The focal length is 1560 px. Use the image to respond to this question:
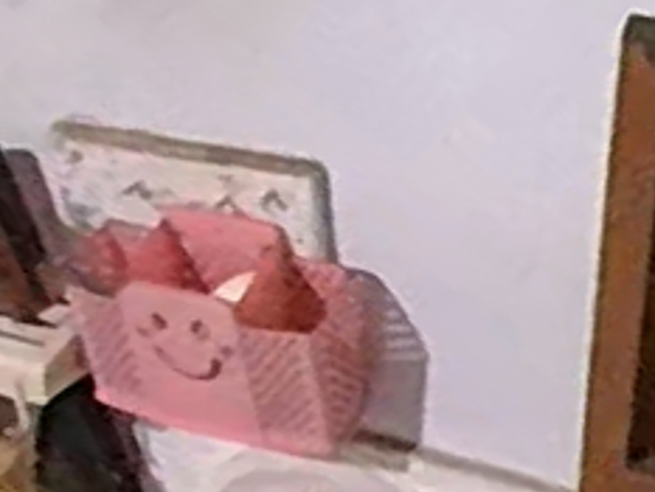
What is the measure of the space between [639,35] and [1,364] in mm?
528

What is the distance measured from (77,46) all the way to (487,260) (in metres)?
0.329

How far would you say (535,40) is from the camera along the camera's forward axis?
3.101 feet

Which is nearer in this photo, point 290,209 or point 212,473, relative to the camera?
point 290,209

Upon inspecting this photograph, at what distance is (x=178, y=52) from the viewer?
1.067 metres

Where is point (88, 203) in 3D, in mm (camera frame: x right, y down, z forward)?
(-164, -29, 1066)

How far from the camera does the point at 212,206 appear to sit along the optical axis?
106.2 centimetres

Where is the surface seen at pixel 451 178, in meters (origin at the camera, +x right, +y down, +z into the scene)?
(0.082, -0.045, 1.035)

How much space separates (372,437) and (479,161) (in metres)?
0.222

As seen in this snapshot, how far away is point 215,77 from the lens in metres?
1.069

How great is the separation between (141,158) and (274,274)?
12.1 cm

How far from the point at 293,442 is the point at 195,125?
236mm

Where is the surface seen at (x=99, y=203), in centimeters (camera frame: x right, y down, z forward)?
(-15.6, -2.9, 106.6)

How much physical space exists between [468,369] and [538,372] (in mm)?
50

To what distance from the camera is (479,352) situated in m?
1.108

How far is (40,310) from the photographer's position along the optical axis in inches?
43.36

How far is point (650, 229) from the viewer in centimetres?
89.8

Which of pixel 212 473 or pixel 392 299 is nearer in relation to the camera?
pixel 392 299

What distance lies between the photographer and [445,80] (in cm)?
98.4

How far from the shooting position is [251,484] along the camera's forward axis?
1122mm
